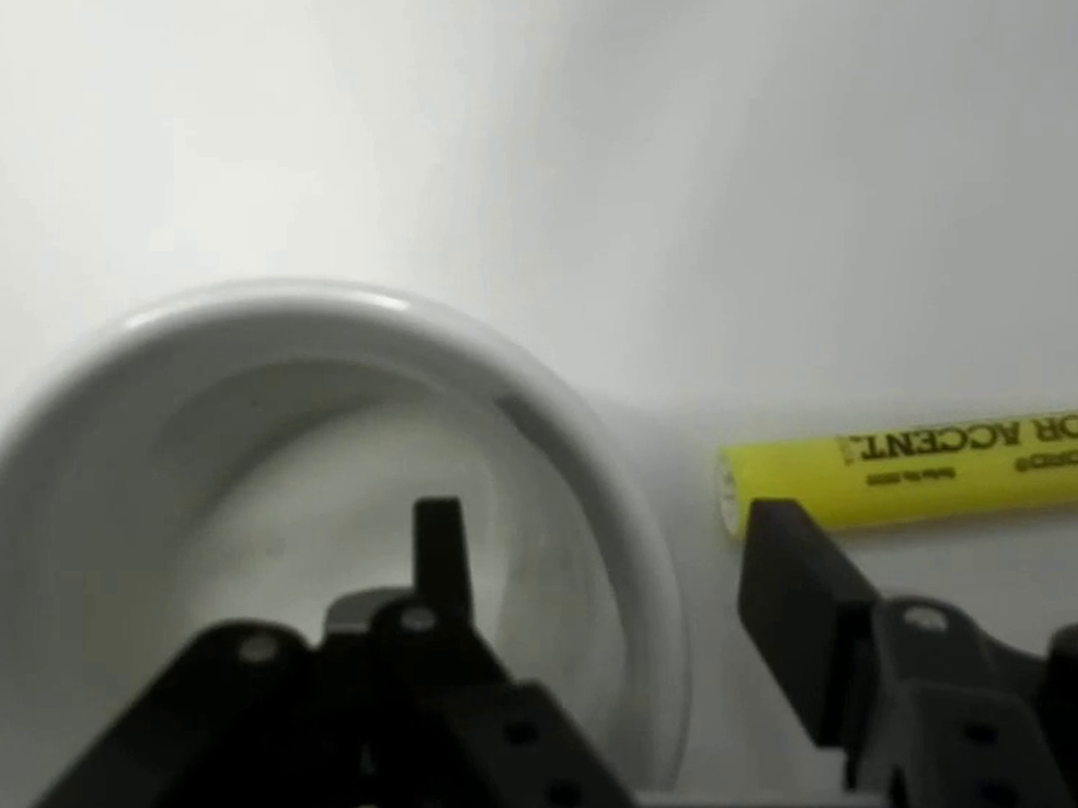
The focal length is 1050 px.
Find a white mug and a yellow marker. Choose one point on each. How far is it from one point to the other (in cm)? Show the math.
White mug: at (203, 471), depth ≈ 18.9 cm
Yellow marker: at (990, 464), depth ≈ 19.0 cm
Offset across the image ≈ 14.2 cm
Depth offset = 19.0 − 18.9 = 0.1 cm
Straight-line distance = √(offset across the image² + depth offset²) = √(14.2² + 0.1²) = 14.2 cm
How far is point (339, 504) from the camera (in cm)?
20.9
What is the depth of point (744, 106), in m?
0.20
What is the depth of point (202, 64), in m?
0.21
